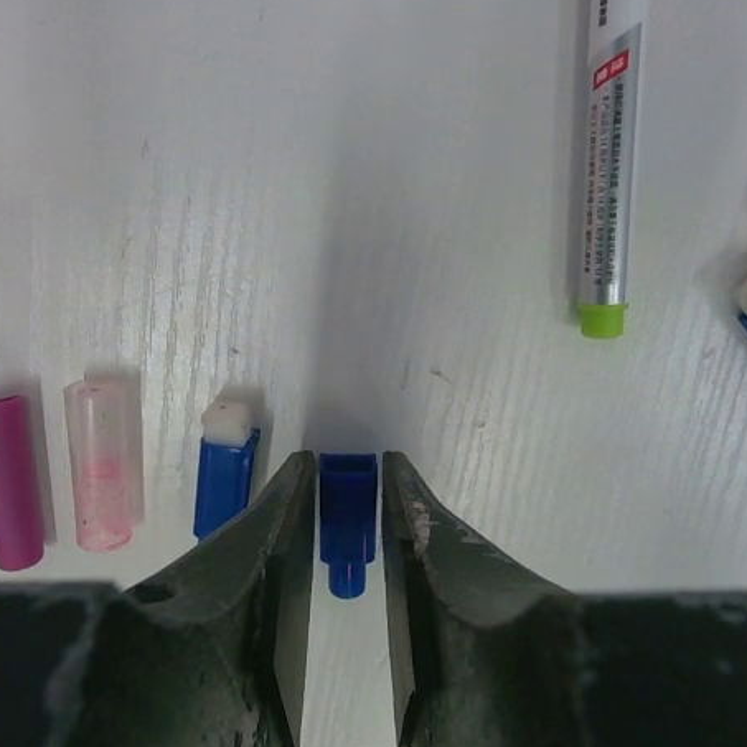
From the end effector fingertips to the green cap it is 6.5 cm.
